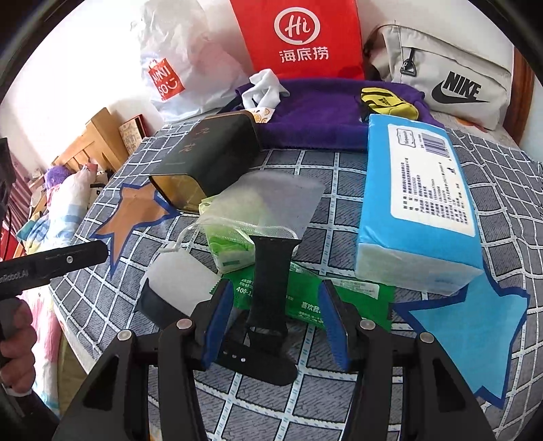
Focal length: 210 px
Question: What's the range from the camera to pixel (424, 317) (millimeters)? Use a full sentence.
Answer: Pixel (424, 317) has a depth from the camera of 114mm.

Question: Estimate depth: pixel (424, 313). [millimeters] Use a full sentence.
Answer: The scene depth at pixel (424, 313) is 116mm.

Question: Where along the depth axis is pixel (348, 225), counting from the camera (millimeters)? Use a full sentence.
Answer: From where the picture was taken, pixel (348, 225) is about 174mm away.

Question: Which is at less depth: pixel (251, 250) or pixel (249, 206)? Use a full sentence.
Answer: Between pixel (251, 250) and pixel (249, 206), the one closer to the camera is pixel (251, 250).

